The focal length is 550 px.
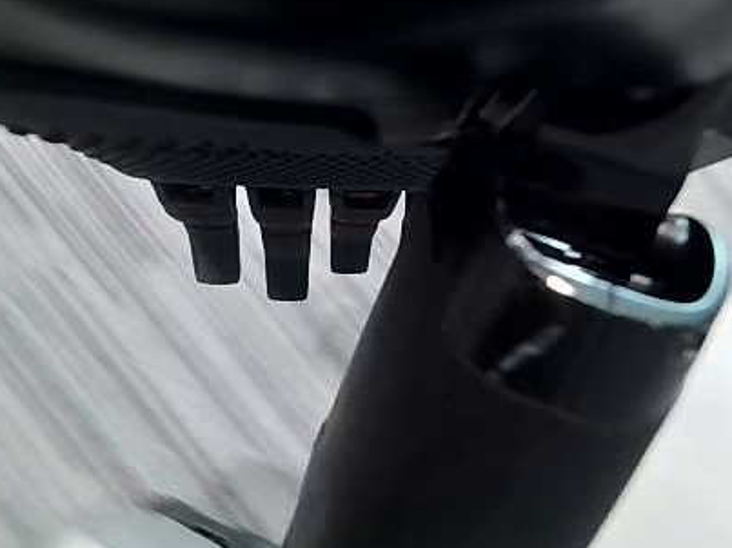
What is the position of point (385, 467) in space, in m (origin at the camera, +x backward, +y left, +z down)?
(-0.074, -0.003, 0.026)

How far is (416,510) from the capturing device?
2.88 inches

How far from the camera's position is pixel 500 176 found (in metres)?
0.063

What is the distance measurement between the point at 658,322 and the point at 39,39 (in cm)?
6.7

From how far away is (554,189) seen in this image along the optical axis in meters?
0.064

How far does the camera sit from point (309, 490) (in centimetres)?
8.9

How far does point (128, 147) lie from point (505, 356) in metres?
0.053

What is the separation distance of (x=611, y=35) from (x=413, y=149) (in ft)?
0.074

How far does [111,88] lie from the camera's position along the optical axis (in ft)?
0.186

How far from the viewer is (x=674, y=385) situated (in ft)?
0.203

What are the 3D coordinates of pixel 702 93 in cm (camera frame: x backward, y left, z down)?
(-6.2, -3.7, -2.0)

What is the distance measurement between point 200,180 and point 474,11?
0.155ft

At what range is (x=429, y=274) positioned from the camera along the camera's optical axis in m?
0.068

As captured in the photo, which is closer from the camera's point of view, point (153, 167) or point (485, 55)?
point (485, 55)

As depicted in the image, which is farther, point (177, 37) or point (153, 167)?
point (153, 167)

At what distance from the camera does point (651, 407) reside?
62mm

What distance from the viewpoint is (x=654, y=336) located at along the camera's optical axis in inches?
2.30

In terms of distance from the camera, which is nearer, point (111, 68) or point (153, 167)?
point (111, 68)

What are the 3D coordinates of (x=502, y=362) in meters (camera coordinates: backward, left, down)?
(-0.063, -0.015, 0.010)
